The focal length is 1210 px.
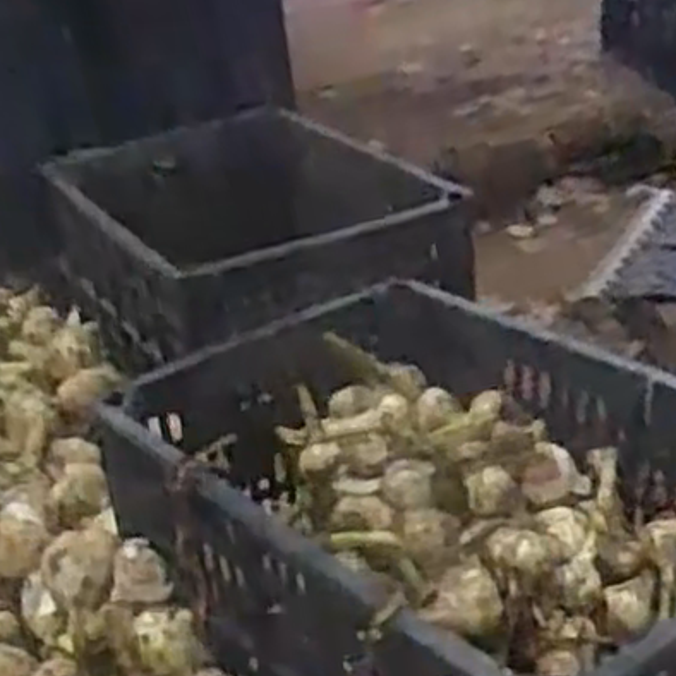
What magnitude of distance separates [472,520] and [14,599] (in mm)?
335

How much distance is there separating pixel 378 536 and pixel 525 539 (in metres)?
0.10

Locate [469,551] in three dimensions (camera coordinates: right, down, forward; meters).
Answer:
(0.083, 0.134, 0.748)

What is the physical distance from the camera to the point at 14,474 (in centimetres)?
96.7

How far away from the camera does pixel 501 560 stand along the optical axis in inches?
29.05

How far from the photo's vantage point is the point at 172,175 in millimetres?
1313

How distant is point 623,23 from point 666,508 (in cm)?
129.9

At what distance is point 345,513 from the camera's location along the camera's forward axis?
0.79 metres

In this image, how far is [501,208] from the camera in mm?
1713

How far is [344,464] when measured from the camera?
822 mm

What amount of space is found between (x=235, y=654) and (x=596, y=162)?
1.10m

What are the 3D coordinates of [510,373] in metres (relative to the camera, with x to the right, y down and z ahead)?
(0.123, 0.026, 0.867)

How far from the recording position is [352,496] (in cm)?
79.7

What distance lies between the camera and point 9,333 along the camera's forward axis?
1.27 meters

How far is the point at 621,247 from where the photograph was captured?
110.6 centimetres

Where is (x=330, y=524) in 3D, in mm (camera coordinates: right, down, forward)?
(-5, 124, 795)
